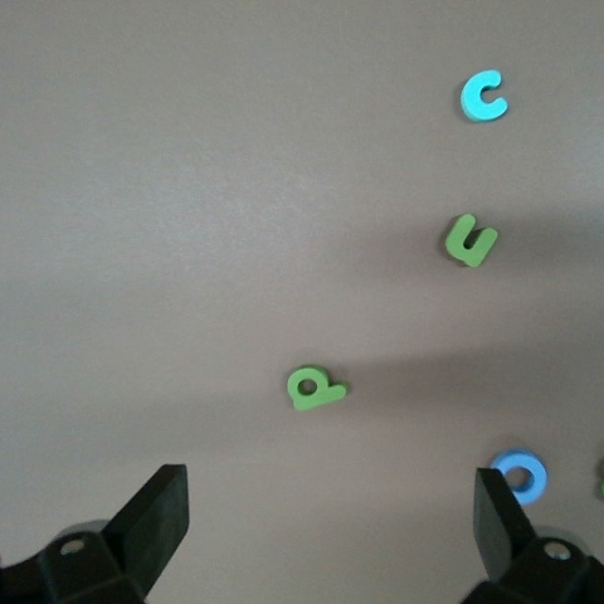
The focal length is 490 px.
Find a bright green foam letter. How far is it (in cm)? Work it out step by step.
Location: (468, 246)
Edge pixels: (451, 229), (488, 252)
Apparent span = √((488 − 451)² + (252 − 229)²) = 44 px
Physical span ≈ 2.5 cm
Depth = focal length × physical span ÷ apparent span = 490 × 2.5 ÷ 44 = 27.8 cm
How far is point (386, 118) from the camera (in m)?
0.272
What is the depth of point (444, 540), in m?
0.309
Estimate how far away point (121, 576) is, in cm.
9.3
